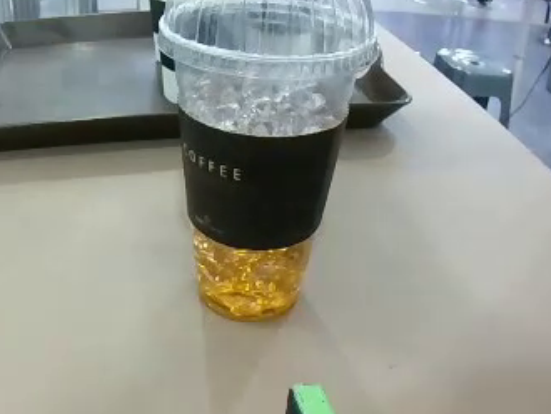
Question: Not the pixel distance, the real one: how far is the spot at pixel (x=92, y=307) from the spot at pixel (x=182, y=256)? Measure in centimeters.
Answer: 6.4 cm

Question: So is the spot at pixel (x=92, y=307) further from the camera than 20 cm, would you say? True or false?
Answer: true

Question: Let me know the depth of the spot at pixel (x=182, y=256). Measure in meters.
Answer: 0.346 m

